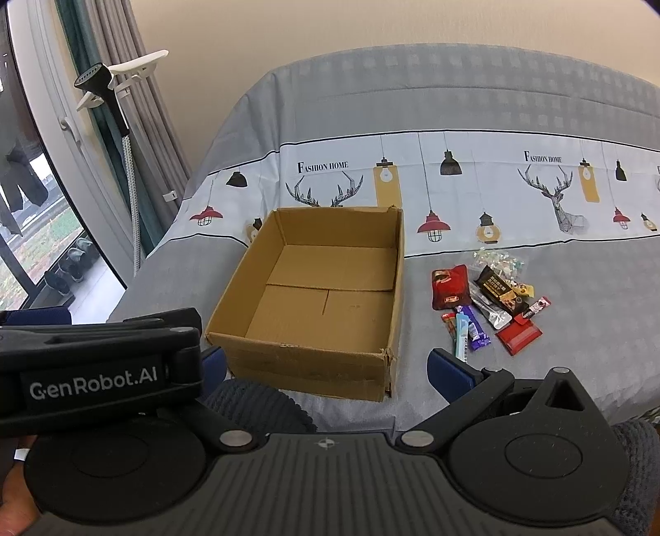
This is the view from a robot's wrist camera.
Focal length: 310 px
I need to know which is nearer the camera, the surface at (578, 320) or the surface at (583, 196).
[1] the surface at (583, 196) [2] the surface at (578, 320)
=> [2] the surface at (578, 320)
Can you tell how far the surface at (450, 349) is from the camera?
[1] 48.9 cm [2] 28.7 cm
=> [1] 48.9 cm
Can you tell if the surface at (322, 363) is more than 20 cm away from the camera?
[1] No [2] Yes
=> [2] Yes
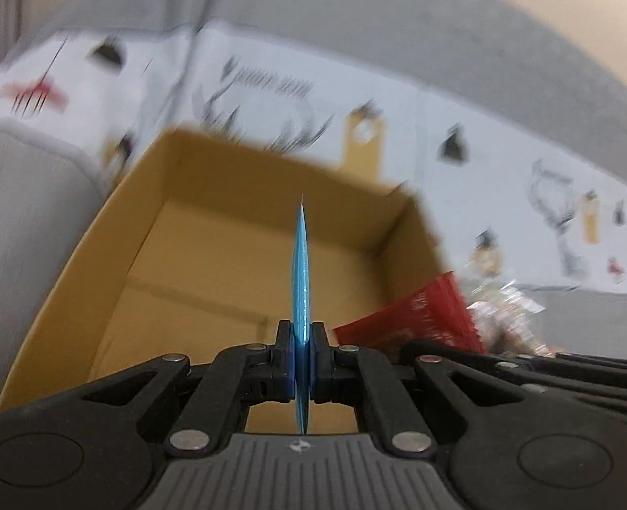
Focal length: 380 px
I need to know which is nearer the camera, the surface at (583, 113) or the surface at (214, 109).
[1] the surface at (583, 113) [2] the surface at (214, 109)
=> [2] the surface at (214, 109)
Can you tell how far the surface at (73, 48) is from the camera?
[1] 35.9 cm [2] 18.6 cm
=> [1] 35.9 cm
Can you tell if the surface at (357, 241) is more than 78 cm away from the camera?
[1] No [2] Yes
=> [1] No
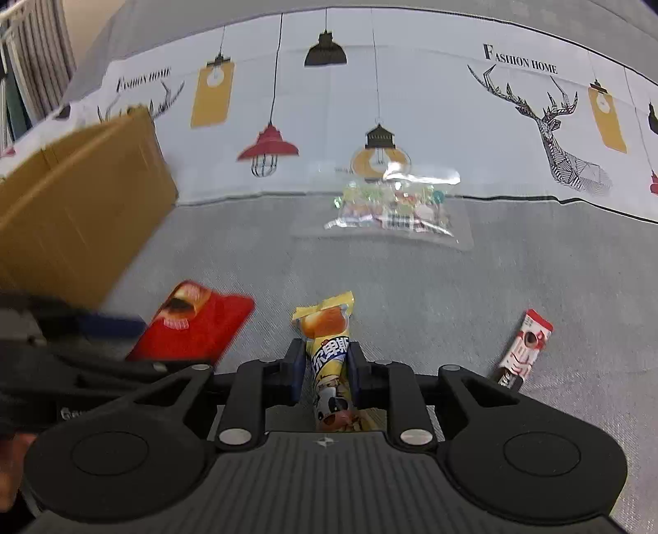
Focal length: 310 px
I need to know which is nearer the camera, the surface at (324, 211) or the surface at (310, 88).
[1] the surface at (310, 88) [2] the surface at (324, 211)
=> [2] the surface at (324, 211)
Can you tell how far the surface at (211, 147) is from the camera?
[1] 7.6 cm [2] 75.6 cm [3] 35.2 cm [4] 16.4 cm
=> [3] 35.2 cm
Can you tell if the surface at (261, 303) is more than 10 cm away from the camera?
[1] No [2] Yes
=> [2] Yes
